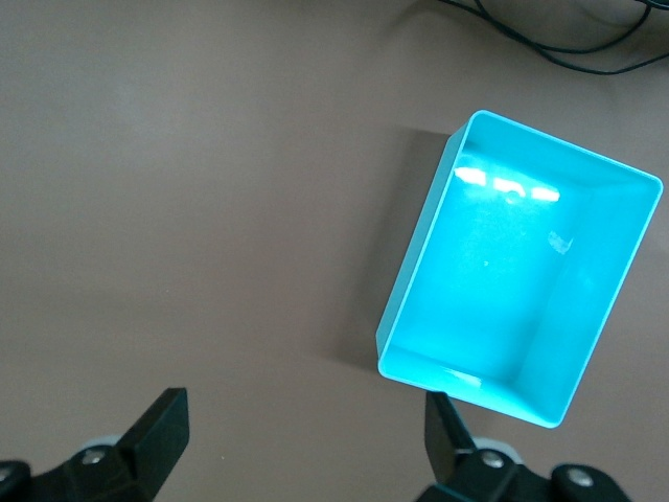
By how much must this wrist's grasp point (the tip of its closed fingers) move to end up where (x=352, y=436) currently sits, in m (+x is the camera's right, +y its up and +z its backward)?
(0.034, -0.207, -0.420)

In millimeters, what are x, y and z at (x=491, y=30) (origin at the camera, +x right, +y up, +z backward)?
(202, 289, -523)

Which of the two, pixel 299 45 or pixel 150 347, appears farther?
pixel 150 347

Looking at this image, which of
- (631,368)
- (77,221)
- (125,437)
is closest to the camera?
(125,437)

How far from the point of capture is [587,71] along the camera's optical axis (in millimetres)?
533

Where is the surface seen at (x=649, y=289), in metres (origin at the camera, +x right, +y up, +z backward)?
(0.450, -0.052, -0.576)

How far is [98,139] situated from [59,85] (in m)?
0.08

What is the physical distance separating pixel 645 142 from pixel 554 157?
176 mm

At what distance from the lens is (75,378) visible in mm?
554

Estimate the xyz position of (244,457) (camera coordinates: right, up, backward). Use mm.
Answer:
(-134, -295, -580)

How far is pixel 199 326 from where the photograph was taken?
55.3 centimetres

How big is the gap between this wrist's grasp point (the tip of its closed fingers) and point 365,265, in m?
0.40

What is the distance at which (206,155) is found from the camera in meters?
0.53

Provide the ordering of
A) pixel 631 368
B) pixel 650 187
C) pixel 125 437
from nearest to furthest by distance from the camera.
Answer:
pixel 125 437
pixel 650 187
pixel 631 368

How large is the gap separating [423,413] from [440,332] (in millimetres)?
124

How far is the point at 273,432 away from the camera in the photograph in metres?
0.58

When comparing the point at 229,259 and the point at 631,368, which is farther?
the point at 631,368

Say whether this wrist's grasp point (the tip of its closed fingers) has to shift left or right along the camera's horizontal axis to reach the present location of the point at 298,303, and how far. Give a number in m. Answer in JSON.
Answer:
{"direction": "left", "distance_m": 0.042}

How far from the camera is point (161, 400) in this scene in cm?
13.6

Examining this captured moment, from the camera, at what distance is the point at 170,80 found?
1.678 ft

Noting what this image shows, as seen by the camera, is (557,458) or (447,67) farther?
(557,458)

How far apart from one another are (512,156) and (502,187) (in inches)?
1.70

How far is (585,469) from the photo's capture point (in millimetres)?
96

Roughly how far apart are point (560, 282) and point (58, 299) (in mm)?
689

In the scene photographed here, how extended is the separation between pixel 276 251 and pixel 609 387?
1.729 feet

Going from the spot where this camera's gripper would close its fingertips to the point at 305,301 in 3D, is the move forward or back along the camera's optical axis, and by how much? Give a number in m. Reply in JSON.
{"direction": "forward", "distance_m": 0.392}

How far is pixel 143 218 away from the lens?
0.53 m
